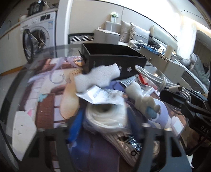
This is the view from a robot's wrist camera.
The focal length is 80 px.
The spot at pixel 66,99 is farther from the camera than the bag at 126,147 by 7.0 centimeters.
Compared with the printed paper packet at 102,95, the spot at pixel 171,115 is farther from the lens by 2.8 centimeters.
Of the spot at pixel 106,112 and the spot at pixel 146,24, the more remote from the camera is the spot at pixel 146,24.
Comparing how far the spot at pixel 139,53 and the spot at pixel 147,25 are from the camera, the farther is the spot at pixel 147,25.
Measured from the camera, the spot at pixel 127,36 is 127.3 centimeters away.
